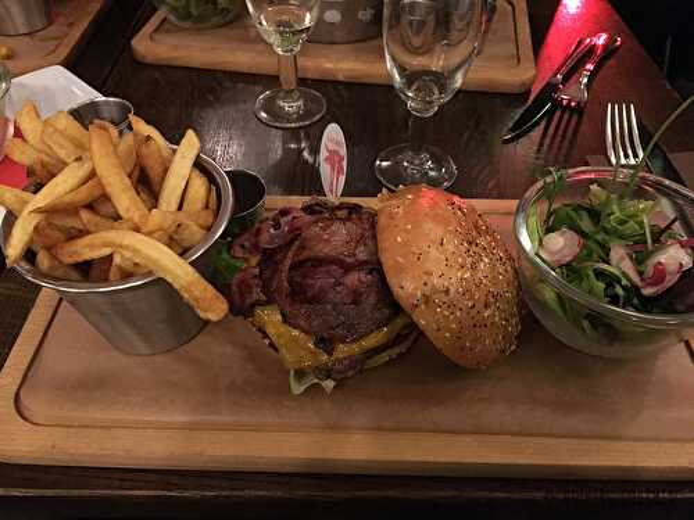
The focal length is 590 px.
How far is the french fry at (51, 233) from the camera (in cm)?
30.0
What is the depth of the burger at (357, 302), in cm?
32.7
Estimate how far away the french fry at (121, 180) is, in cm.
29.3
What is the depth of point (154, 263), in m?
0.281
